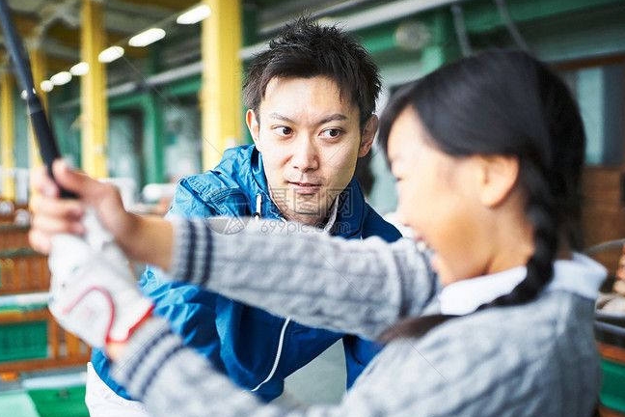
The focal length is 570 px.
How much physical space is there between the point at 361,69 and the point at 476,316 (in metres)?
0.53

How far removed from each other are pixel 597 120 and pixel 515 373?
203 inches

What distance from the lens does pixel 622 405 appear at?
7.74 feet

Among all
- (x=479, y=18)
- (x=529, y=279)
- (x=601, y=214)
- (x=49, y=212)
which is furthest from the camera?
(x=601, y=214)

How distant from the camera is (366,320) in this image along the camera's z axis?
0.64 metres

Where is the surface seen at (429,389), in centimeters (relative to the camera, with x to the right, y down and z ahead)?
(8, 13, 40)

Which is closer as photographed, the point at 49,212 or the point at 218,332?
the point at 49,212

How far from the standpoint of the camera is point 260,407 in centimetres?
37

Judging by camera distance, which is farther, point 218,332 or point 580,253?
point 218,332

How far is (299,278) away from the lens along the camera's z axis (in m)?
0.57

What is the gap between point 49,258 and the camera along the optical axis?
0.40 metres

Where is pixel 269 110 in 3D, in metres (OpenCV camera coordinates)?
(-0.06, -0.14, 0.82)

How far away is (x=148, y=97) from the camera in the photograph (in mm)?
10263

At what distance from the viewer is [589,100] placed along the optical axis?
5062mm

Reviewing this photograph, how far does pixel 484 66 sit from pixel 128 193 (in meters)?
7.22

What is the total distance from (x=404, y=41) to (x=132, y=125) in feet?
48.9

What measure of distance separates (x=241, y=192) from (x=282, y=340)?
0.22 metres

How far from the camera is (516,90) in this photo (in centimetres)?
48

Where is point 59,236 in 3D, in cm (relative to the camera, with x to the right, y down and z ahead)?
(-18, 2, 39)

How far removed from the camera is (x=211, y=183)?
32.1 inches

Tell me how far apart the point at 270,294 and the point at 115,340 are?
0.22 metres

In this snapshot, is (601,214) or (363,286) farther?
(601,214)

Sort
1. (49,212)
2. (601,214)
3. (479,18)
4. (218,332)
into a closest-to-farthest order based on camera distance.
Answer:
(49,212), (218,332), (479,18), (601,214)
